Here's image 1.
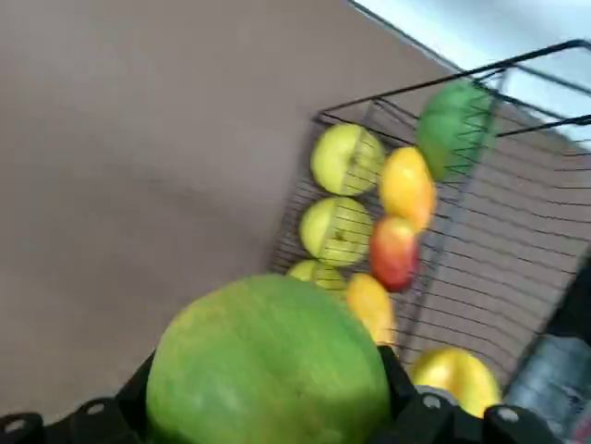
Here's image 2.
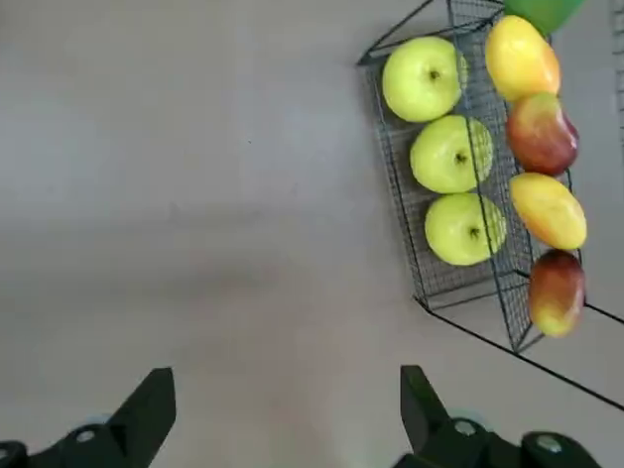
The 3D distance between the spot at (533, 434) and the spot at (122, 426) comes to 10.7cm.
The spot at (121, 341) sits 63.3cm from the camera.
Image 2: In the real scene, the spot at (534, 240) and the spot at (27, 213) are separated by 81.9cm, point to point.
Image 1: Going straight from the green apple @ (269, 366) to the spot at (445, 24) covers 68.4cm.
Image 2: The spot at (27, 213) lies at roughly 58.9cm from the camera.
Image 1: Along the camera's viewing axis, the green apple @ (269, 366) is 9.9cm out.
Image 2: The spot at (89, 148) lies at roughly 58.0cm from the camera.
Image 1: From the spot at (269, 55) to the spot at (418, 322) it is 54.3cm.
